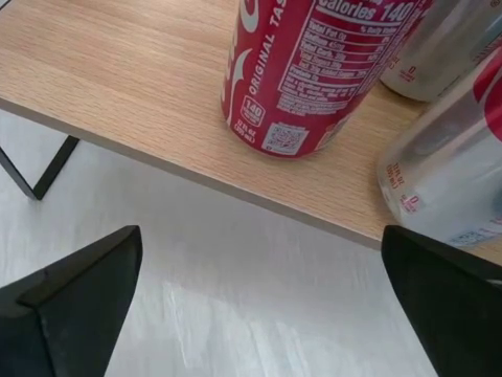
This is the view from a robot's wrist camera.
### Which way must you shift to be aligned with the silver can seen at (475, 167): left or right? Use a full sentence.
In the photo, the silver can seen at (475, 167) is found to the right of the gripper.

### How far off are the gripper fingertips from the red can seen at (314, 46)? (in cm) Use a full sentence.
From the fingertips, the distance to the red can seen at (314, 46) comes to 7.0 centimetres.

### in gripper-cam coordinates, is the silver can seen at (475, 167) an up move or a down move? Use a full sentence.
Judging by the wrist camera, the tool tip reaches alignment with the silver can seen at (475, 167) by moving up.

### tcp to the silver can seen at (475, 167) along the approach axis, how far
(in cm) Use a full sentence.
The forward offset of the silver can seen at (475, 167) from the gripper's fingertips along the gripper's axis is 2.4 centimetres.

